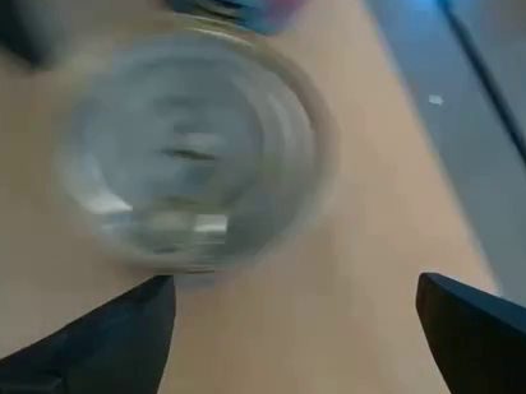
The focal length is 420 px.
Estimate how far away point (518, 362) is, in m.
0.071
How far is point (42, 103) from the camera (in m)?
0.315
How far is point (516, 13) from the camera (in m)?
1.870
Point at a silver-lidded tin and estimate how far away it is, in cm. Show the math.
Location: (197, 156)
Endpoints: (73, 115), (324, 180)
Size in pixels = sqrt((324 - 73)^2 + (180 - 115)^2) = 259 px
Physical size ≈ 10.8 cm
Distance from the camera = focal length * physical size / size in pixels = 420 * 10.8 / 259 = 17.5 cm
